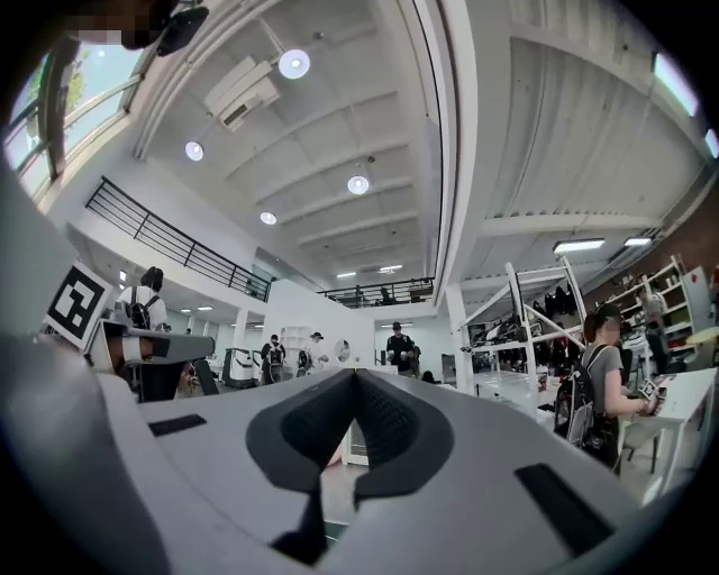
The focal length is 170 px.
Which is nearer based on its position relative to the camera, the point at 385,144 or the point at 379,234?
the point at 385,144

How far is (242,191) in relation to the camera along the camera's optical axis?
182.63 inches

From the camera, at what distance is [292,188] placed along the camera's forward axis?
15.524 feet

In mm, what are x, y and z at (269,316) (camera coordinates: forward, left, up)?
(5229, 2984, -1029)

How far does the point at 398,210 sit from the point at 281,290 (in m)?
4.834

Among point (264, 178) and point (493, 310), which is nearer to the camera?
point (493, 310)

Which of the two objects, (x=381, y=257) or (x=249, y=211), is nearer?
(x=249, y=211)

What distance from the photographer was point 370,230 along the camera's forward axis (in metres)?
6.288

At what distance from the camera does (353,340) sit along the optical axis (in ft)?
13.519

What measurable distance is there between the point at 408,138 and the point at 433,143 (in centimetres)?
87.4

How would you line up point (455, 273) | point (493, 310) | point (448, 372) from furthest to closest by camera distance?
1. point (448, 372)
2. point (455, 273)
3. point (493, 310)

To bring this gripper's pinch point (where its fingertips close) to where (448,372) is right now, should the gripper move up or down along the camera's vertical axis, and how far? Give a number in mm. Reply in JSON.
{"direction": "down", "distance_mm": 2848}

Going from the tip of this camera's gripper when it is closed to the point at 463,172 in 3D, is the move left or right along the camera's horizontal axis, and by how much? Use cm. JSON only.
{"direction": "right", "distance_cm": 92.8}

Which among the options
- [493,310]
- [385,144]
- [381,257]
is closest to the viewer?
[493,310]

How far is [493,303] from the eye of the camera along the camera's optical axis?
1.373 m

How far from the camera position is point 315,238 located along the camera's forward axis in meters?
6.678

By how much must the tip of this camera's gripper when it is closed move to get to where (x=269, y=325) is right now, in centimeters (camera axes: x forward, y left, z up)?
(496.4, 290.3, -124.3)

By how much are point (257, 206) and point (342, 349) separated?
5670 mm

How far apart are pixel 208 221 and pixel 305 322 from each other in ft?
14.395

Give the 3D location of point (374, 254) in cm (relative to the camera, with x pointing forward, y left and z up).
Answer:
(748.2, -70.9, 138.2)

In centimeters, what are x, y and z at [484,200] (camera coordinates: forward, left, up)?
(125.6, -115.7, 78.1)

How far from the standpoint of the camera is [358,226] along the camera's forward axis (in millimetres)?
6053

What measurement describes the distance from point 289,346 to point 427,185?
227.94 inches

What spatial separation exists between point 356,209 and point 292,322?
423.2 cm

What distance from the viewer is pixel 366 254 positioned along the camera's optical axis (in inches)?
295.22

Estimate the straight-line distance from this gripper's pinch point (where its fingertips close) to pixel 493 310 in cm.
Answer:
223.0

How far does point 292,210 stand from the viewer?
555.9 cm
